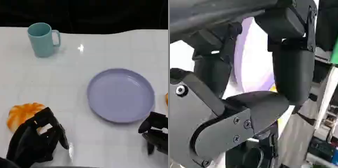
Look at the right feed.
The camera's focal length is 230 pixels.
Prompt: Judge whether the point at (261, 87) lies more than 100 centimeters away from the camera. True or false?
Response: false

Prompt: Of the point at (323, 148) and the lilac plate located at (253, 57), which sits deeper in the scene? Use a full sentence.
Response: Of the point at (323, 148) and the lilac plate located at (253, 57), the more remote from the camera is the point at (323, 148).

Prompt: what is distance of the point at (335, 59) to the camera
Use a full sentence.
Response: The camera sees the point at (335, 59) at a depth of 106 centimeters.

